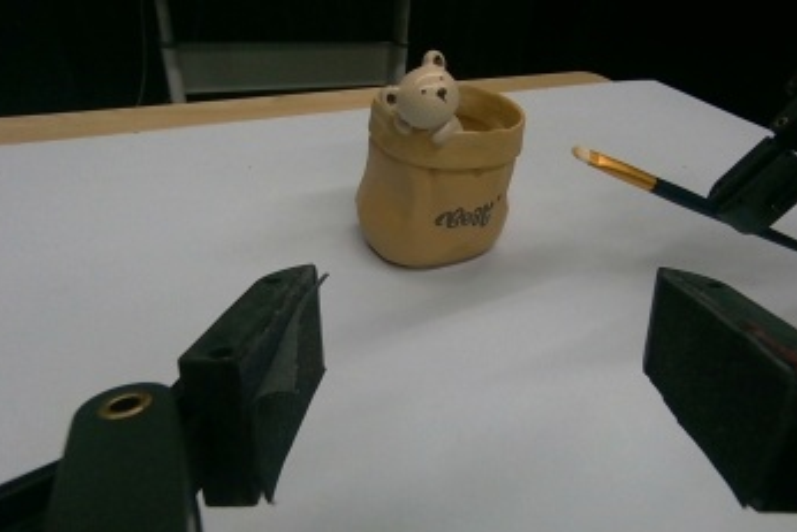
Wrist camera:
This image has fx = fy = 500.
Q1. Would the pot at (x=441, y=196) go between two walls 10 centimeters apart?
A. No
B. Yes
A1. B

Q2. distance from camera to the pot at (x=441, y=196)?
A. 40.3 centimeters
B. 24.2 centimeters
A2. B

